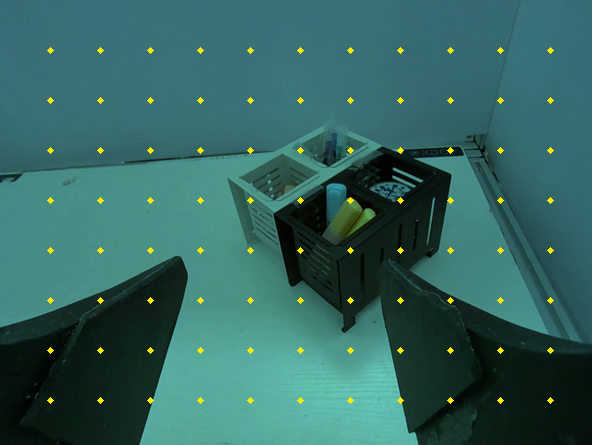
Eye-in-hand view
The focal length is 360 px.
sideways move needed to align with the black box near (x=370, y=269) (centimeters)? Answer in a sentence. The sideways correction needed to align the end effector with the black box near (x=370, y=269) is 8.7 centimeters to the right.
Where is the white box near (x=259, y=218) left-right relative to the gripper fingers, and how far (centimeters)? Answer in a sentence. To be in line with the white box near (x=259, y=218), the fingertips should slide 4.6 centimeters to the left.
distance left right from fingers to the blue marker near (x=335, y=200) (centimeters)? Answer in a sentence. The side-to-side move that centers the gripper on the blue marker near (x=335, y=200) is 5.0 centimeters to the right.
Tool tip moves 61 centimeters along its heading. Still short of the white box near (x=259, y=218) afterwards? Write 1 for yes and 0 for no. 0
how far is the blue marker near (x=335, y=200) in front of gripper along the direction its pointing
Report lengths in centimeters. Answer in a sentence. Depth-wise, along the approach, the blue marker near (x=335, y=200) lies in front of the fingers by 20.9 centimeters.
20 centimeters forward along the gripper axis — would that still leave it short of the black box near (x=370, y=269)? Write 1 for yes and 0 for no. 0
